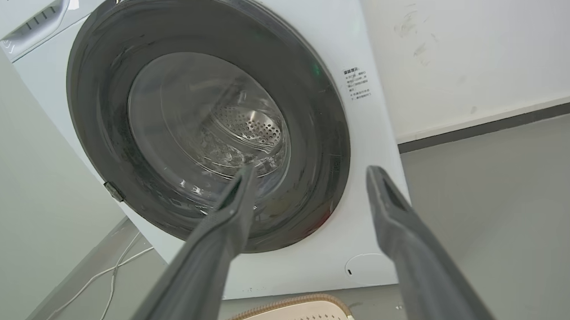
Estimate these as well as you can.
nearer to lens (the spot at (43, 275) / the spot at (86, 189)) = The spot at (43, 275)
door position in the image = (320, 144)
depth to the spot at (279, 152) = 540 mm
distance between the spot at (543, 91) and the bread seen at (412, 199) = No bread visible
